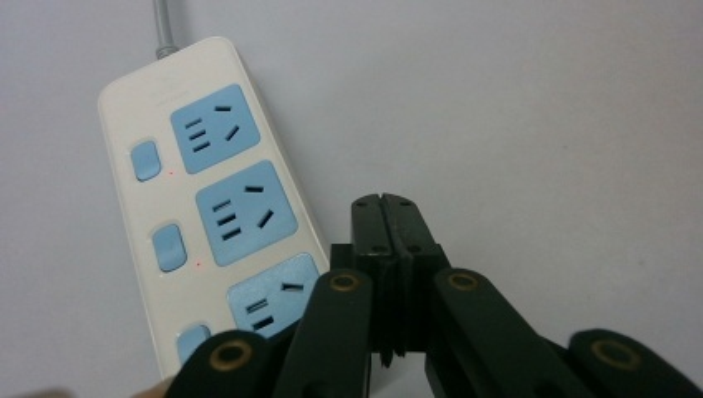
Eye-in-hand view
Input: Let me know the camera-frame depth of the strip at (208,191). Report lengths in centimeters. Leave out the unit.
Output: 14.5
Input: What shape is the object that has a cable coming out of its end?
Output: It is a long rectangle with rounded corners.
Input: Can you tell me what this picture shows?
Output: A black gripper reaches over a plain pale surface beside a cream-colored power strip with blue sockets and blue switches.
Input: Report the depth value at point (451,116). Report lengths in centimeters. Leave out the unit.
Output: 17.7
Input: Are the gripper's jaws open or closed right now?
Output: Closed, or nearly so
